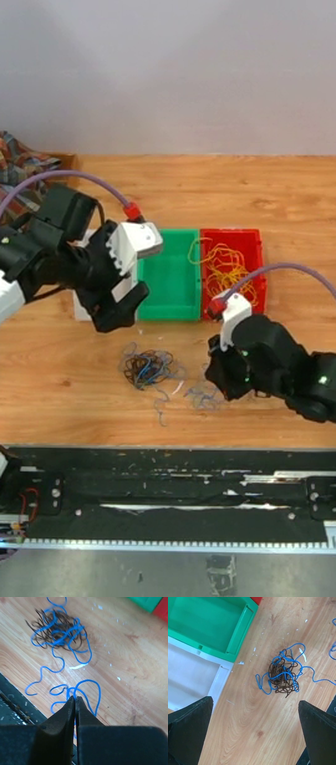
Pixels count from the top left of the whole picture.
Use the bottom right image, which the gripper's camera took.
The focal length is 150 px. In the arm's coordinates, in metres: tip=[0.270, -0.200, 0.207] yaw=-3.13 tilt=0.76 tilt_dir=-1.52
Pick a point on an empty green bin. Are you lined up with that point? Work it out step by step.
Empty green bin: at (238, 628)
Spot straight below the gripper: (259, 681)
Offset right in the picture ≈ -0.040 m
Offset up in the picture ≈ 0.103 m
Picture right, in the arm's axes = (cos(yaw), sin(yaw)) = (cos(-3.13), sin(-3.13)) = (-1.000, -0.012)
Picture up, in the arm's axes = (-sin(yaw), cos(yaw)) = (0.012, -1.000)
Move = offset right × picture right + offset up × picture up = -0.040 × (-1.000, -0.012) + 0.103 × (0.012, -1.000) = (0.041, -0.103) m
New position = tip + move = (0.270, -0.200) + (0.041, -0.103) = (0.311, -0.303) m
Length of the move = √(0.041² + (-0.103)²) = 0.111 m
Lined up (within 0.02 m)? 0.111 ≥ 0.02, so no
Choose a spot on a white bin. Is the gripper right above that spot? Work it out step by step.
White bin: at (216, 679)
Spot straight below the gripper: (259, 681)
Offset right in the picture ≈ -0.082 m
Offset up in the picture ≈ 0.007 m
Picture right, in the arm's axes = (cos(yaw), sin(yaw)) = (cos(-3.13), sin(-3.13)) = (-1.000, -0.012)
Picture up, in the arm's axes = (-sin(yaw), cos(yaw)) = (0.012, -1.000)
Move = offset right × picture right + offset up × picture up = -0.082 × (-1.000, -0.012) + 0.007 × (0.012, -1.000) = (0.082, -0.006) m
New position = tip + move = (0.270, -0.200) + (0.082, -0.006) = (0.352, -0.206) m
Length of the move = √(0.082² + (-0.006)²) = 0.082 m
Lined up (within 0.02 m)? 0.082 ≥ 0.02, so no
